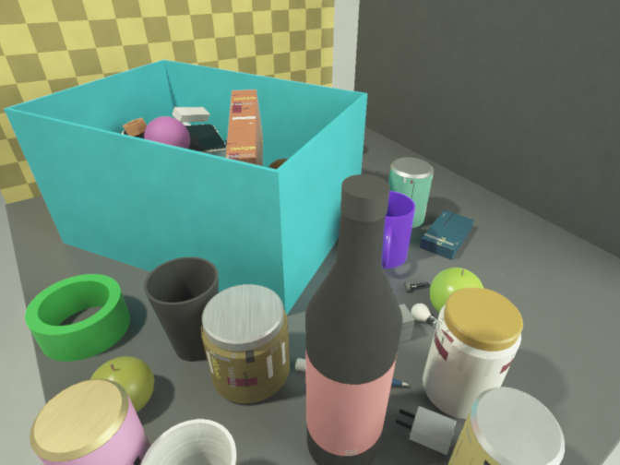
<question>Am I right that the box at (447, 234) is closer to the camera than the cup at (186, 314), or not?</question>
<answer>no</answer>
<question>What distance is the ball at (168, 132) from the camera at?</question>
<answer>about 64.6 cm</answer>
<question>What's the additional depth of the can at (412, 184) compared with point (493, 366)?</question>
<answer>about 29.2 cm</answer>
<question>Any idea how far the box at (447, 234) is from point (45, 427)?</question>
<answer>about 57.4 cm</answer>
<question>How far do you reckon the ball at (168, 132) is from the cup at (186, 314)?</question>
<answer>about 32.0 cm</answer>
